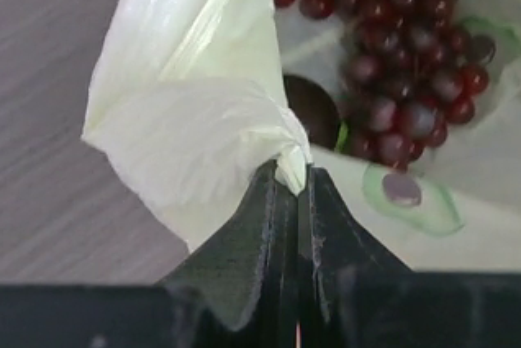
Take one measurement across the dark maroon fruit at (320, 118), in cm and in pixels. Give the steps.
Real size ≈ 4.8 cm
Opposite edges: (295, 76), (335, 144)
Size in pixels = √((335 - 295)² + (144 - 76)²) = 79 px
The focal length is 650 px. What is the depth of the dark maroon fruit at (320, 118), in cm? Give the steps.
Depth = focal length × real size / size in pixels = 650 × 4.8 / 79 = 39.5 cm
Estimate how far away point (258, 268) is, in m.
0.086
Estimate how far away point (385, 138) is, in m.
0.370
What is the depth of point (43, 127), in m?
0.394
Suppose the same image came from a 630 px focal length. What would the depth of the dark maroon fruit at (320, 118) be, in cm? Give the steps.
Depth = focal length × real size / size in pixels = 630 × 4.8 / 79 = 38.3 cm
